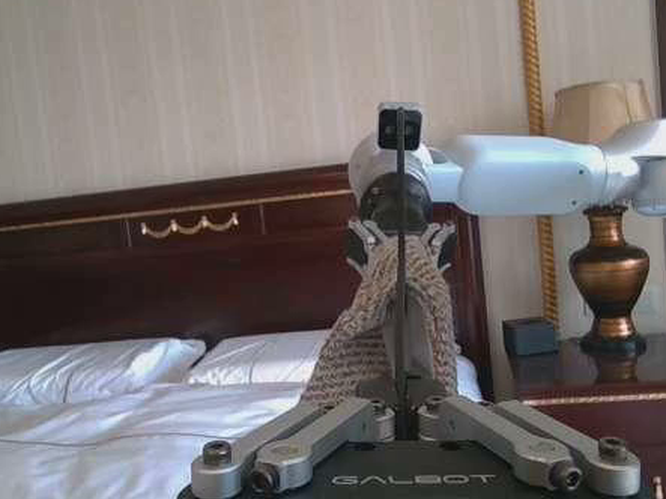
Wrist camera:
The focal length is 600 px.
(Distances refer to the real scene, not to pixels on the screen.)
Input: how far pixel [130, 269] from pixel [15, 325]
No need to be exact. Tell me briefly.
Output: About 0.5 m.
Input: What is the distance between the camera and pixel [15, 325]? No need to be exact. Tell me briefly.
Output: About 2.2 m from the camera.
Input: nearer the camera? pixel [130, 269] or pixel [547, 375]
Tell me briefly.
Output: Looks like pixel [547, 375].
